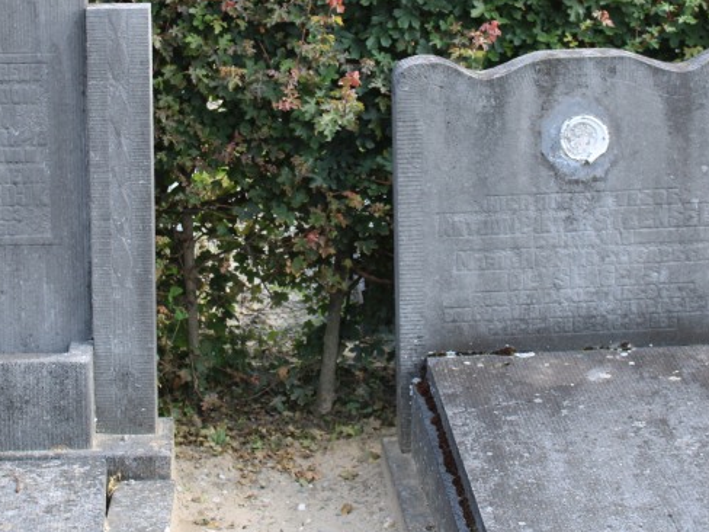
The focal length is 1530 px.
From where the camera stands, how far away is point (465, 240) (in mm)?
5054

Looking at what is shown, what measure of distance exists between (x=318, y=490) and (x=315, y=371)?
29.3 inches

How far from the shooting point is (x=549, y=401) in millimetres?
4774

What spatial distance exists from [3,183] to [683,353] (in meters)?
2.30

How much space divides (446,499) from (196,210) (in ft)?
5.00

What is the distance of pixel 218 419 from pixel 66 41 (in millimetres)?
1607

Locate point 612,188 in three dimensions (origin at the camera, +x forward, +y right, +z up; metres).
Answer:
(5.10, 0.86, 0.26)

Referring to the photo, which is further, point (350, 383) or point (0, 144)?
point (350, 383)

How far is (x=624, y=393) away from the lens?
4.84 metres

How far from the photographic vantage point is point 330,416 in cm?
573

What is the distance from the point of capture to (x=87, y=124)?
188 inches

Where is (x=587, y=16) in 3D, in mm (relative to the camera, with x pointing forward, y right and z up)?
(5325, 817, 873)

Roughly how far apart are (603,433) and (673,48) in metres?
1.53

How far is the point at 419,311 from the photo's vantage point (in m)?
5.09

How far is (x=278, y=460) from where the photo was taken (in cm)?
539

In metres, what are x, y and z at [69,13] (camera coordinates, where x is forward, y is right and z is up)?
(4.75, -0.90, 0.79)

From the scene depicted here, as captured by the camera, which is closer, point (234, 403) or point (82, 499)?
point (82, 499)

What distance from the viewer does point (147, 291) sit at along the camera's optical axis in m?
4.92

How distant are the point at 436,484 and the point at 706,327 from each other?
46.8 inches

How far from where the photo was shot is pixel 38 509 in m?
4.49
